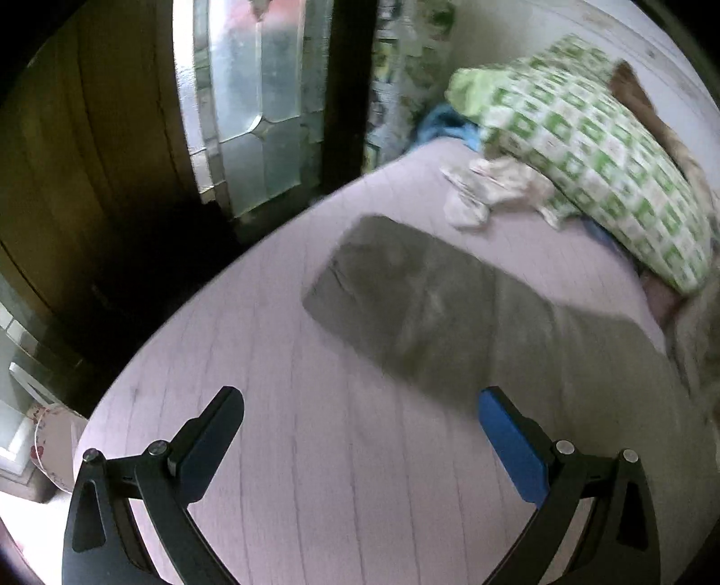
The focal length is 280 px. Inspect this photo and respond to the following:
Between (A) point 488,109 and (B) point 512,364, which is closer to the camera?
(B) point 512,364

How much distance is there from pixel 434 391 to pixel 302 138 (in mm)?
662

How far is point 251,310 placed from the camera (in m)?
0.206

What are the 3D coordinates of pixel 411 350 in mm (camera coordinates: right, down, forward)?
(36, 28, 184)

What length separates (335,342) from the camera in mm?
198

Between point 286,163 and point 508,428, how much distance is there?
2.327ft

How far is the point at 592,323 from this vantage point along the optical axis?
0.205 metres

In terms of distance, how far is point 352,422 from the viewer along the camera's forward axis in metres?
0.166

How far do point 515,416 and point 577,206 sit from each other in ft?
1.522

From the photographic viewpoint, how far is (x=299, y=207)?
75.9 centimetres

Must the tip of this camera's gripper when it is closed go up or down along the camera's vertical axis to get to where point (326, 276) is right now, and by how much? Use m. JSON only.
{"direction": "up", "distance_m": 0.057}

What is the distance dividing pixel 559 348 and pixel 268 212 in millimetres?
692

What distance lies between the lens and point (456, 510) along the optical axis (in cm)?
13.6

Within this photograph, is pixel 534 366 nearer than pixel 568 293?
Yes

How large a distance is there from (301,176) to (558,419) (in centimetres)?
75.1

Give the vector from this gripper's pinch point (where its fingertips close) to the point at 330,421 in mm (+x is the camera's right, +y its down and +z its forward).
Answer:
(-18, 37, 34)

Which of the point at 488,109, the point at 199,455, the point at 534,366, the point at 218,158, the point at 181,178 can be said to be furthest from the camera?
the point at 218,158

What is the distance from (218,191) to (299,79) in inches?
12.42

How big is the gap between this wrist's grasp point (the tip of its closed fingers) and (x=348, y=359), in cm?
6.2

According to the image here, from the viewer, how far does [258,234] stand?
0.684 meters

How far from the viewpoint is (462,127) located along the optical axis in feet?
1.725

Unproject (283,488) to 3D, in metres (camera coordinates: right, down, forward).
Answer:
(-0.045, 0.108, 0.136)

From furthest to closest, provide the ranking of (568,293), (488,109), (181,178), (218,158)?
(218,158), (181,178), (488,109), (568,293)

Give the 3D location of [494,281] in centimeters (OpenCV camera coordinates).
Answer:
(12.6, -2.5, 23.3)

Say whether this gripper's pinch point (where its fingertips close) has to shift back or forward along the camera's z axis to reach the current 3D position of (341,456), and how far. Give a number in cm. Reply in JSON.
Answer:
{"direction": "forward", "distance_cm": 2.2}

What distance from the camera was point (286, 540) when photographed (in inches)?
4.55
